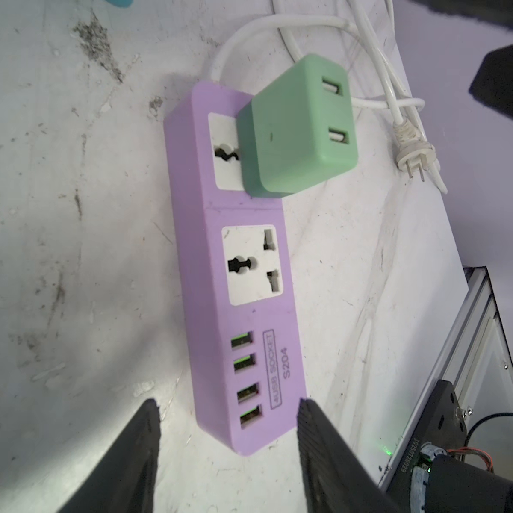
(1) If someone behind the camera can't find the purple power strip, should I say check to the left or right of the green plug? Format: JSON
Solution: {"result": "left"}
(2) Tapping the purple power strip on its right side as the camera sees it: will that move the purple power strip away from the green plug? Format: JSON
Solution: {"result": "yes"}
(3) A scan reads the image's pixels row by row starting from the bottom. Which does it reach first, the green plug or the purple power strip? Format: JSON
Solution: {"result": "the purple power strip"}
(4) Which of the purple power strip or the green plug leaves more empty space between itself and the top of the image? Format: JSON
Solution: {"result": "the purple power strip"}
